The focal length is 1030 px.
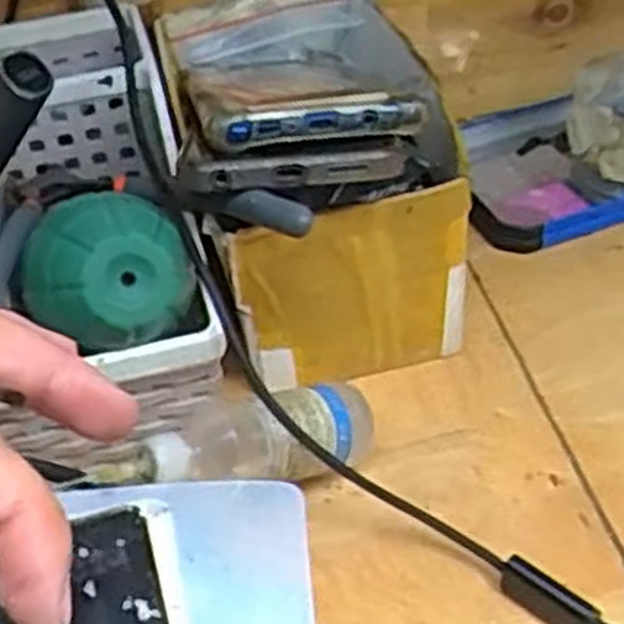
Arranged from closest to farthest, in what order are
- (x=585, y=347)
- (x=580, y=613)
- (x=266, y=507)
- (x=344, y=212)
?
(x=266, y=507)
(x=580, y=613)
(x=344, y=212)
(x=585, y=347)

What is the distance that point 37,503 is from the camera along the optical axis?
0.658 feet

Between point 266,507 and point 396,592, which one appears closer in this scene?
point 266,507

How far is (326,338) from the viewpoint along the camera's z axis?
421 mm

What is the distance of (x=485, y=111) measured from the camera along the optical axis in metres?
0.571

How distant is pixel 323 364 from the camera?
1.415ft

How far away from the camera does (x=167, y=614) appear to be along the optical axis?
0.683 feet

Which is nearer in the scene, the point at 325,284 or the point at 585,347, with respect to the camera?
the point at 325,284

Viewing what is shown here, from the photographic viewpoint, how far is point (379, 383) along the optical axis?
1.450 feet

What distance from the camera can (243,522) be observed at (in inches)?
9.03

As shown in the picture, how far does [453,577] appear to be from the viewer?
366 mm

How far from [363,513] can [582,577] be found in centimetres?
8.4

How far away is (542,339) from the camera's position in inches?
17.61

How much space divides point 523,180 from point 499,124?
0.044 meters

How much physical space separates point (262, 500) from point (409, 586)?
0.150 m

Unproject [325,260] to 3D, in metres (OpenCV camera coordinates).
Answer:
(0.005, -0.019, 0.391)

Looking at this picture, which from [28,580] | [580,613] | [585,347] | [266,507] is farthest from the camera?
[585,347]

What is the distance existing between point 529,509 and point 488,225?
160 millimetres

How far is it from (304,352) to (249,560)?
8.19 inches

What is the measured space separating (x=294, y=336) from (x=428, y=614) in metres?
0.123

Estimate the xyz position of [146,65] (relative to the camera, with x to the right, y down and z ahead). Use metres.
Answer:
(-0.070, -0.104, 0.438)

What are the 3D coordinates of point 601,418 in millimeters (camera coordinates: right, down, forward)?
(116, 43, 413)
